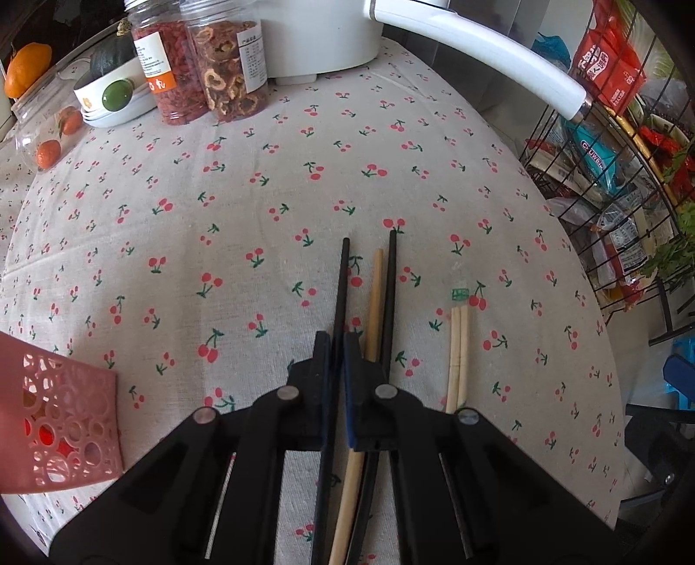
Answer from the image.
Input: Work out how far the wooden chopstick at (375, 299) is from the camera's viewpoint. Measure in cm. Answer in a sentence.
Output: From the viewpoint of this photo, the wooden chopstick at (375, 299) is 13.5 centimetres away.
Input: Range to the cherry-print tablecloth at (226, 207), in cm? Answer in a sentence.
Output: Measured from the camera, the cherry-print tablecloth at (226, 207) is 15.7 centimetres away.
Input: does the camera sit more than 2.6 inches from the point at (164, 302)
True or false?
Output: True
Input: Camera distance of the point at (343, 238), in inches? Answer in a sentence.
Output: From the viewpoint of this photo, the point at (343, 238) is 6.0 inches away.
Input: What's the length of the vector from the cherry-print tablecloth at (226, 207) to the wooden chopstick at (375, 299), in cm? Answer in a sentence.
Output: The Euclidean distance from the cherry-print tablecloth at (226, 207) to the wooden chopstick at (375, 299) measures 10.8 centimetres.
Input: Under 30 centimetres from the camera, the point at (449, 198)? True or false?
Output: True
